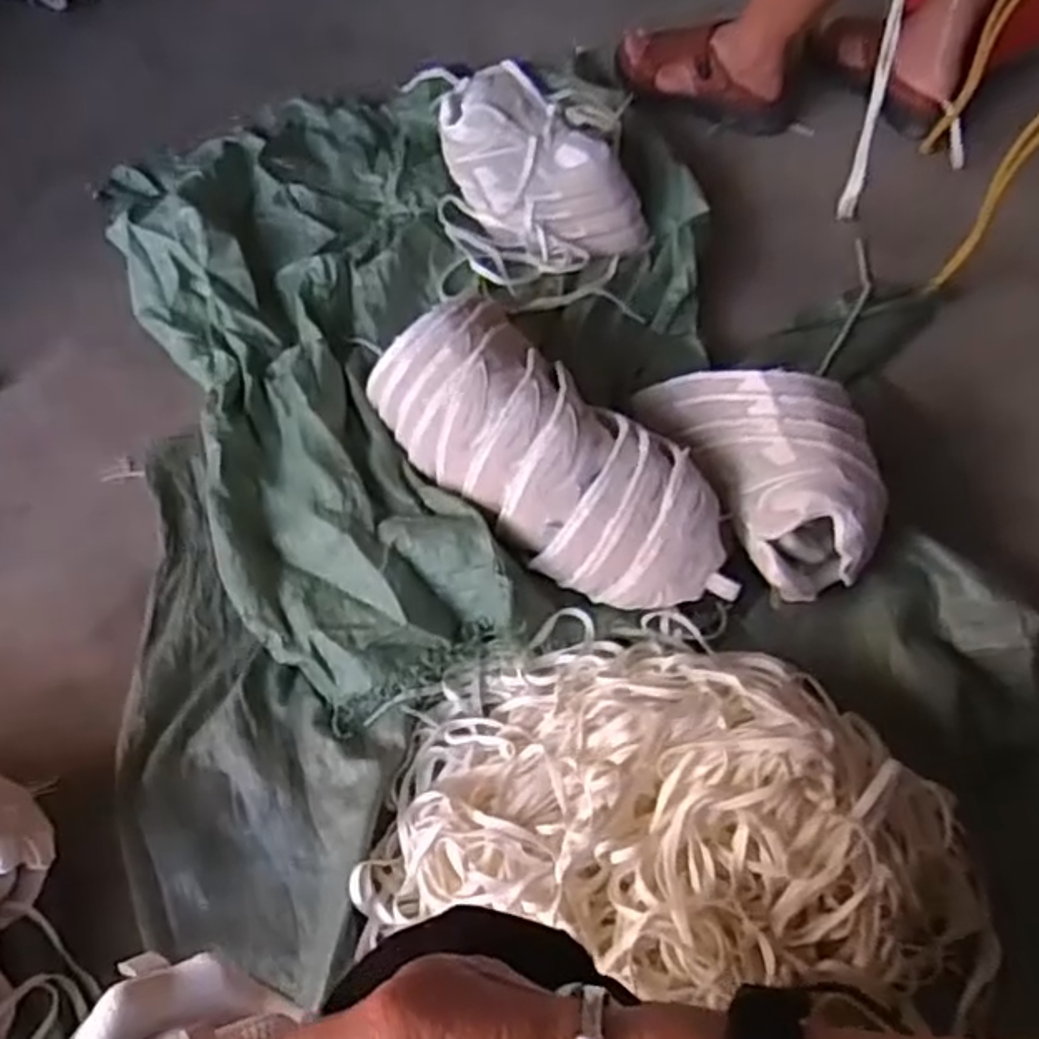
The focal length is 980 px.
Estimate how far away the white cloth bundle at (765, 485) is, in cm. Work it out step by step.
Endpoints: (685, 375), (849, 585)
True size ≈ 26.4 cm
Apparent size = √((849 - 685)² + (585 - 375)²) = 266 px
Distance from the camera = focal length · true size / apparent size = 980 · 26.4 / 266 = 97.3 cm
